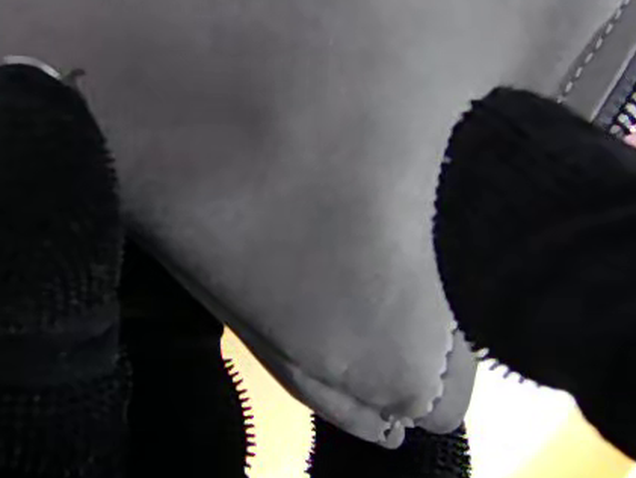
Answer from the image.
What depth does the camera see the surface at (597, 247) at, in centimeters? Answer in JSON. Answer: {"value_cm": 7.4}
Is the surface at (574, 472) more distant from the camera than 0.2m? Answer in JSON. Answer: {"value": true}
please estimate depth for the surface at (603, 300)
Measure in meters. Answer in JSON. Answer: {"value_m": 0.072}
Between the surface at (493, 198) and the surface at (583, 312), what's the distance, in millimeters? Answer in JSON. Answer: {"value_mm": 14}
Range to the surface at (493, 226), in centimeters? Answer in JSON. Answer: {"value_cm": 8.0}
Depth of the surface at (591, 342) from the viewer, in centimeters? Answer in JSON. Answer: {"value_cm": 7.3}
